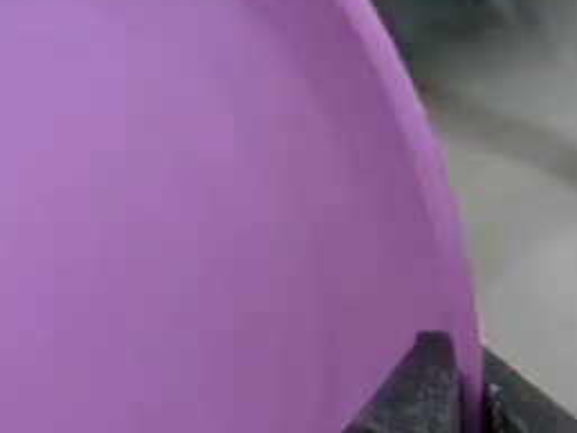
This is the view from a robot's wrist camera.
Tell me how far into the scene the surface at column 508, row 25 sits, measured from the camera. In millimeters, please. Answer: Roughly 3300 millimeters
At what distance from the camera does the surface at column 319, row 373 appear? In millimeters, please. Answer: Roughly 137 millimeters
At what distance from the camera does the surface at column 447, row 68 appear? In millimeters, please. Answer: Roughly 3159 millimeters
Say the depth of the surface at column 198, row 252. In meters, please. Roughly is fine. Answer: Roughly 0.15 meters
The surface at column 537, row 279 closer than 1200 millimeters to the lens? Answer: No
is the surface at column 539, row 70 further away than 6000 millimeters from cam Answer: No
